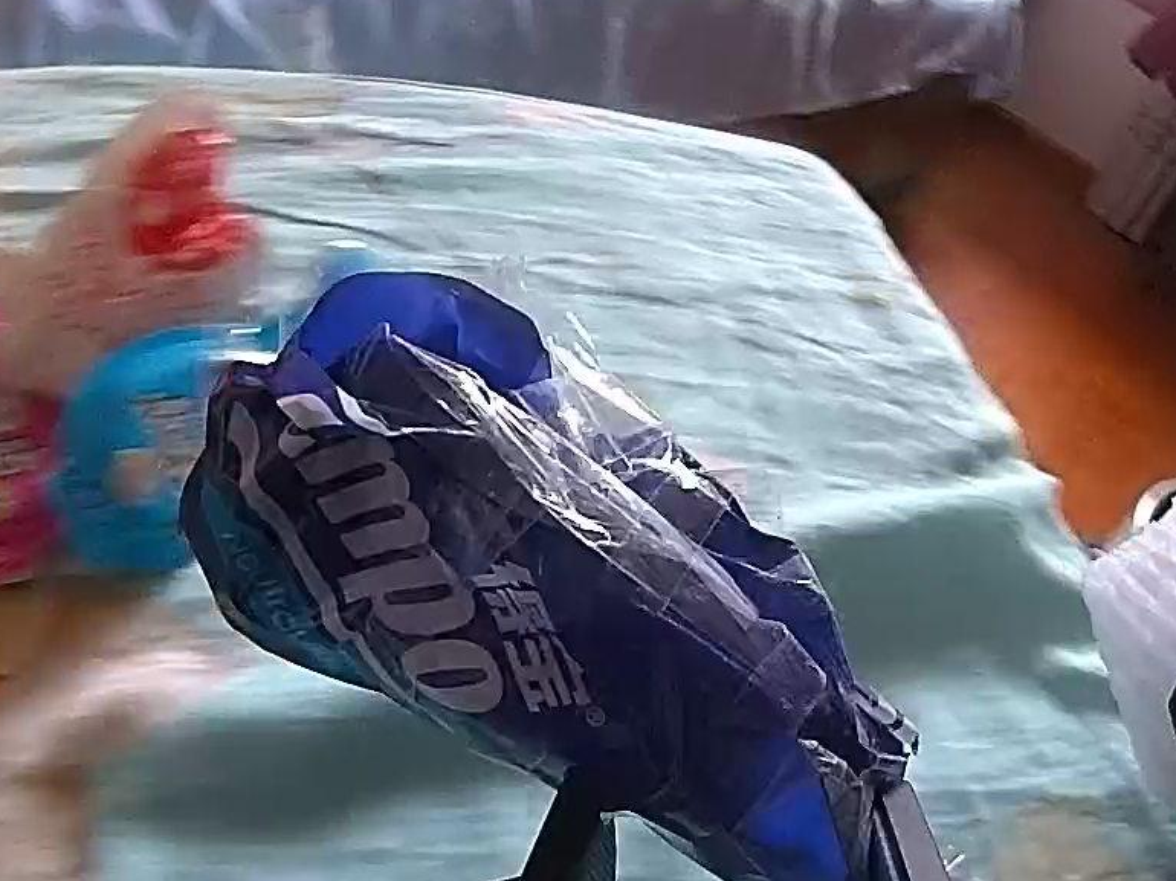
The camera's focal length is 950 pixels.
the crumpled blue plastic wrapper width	4 centimeters
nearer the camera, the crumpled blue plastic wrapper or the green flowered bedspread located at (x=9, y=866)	The crumpled blue plastic wrapper
